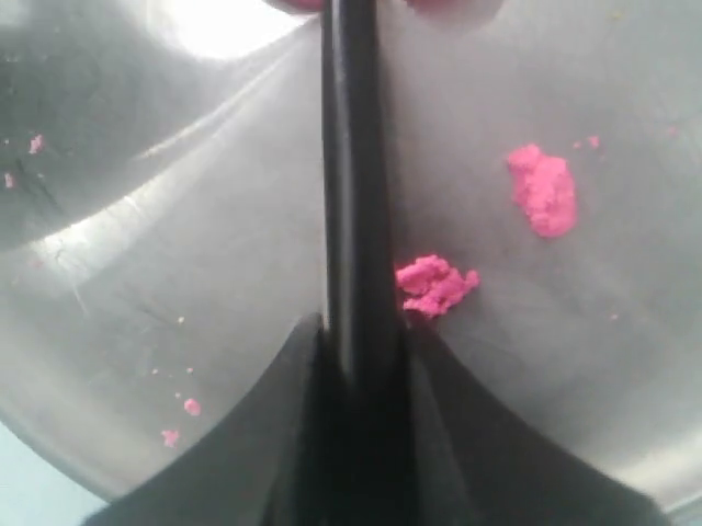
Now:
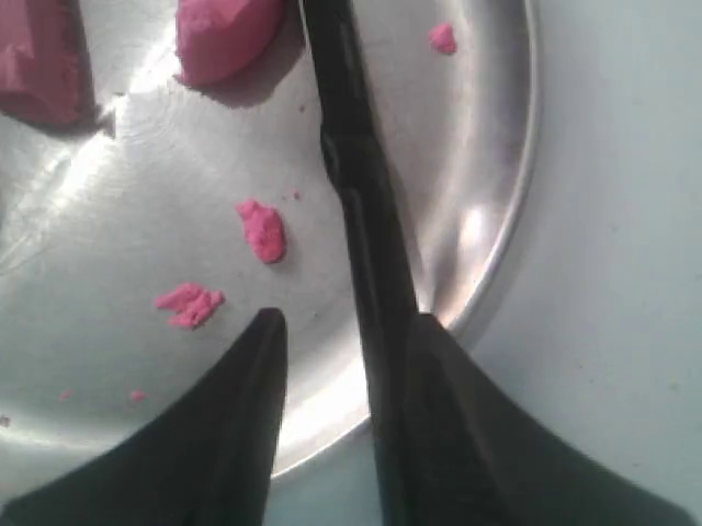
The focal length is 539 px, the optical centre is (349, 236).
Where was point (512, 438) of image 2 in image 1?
on the gripper
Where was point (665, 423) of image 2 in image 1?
out of view
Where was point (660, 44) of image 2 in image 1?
out of view
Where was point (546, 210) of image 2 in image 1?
out of view
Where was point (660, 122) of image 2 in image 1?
out of view
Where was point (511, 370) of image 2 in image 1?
out of view
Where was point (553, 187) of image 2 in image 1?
out of view
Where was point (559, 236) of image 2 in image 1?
out of view
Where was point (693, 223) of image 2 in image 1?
out of view
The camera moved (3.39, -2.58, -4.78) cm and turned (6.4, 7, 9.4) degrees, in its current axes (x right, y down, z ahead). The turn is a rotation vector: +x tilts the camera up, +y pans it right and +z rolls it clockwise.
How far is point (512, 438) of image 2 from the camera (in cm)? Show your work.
Same point in image 1: it moves with the camera, so can't triangulate
Depth: about 7.3 cm
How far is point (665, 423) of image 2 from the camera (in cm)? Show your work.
Same point in image 1: out of view, so can't triangulate
Depth: about 17.5 cm
